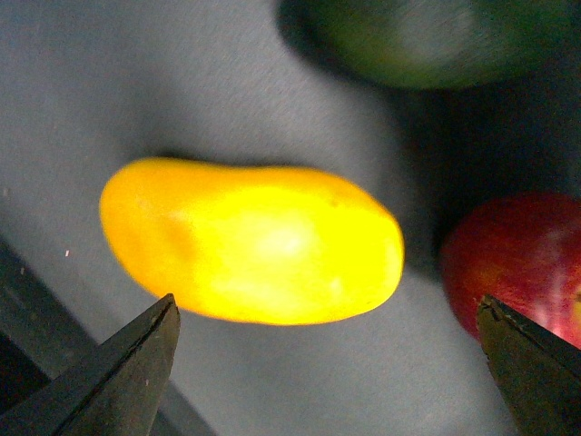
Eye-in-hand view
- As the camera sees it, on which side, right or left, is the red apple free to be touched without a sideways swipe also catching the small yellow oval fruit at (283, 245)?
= right
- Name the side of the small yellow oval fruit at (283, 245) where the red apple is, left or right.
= right
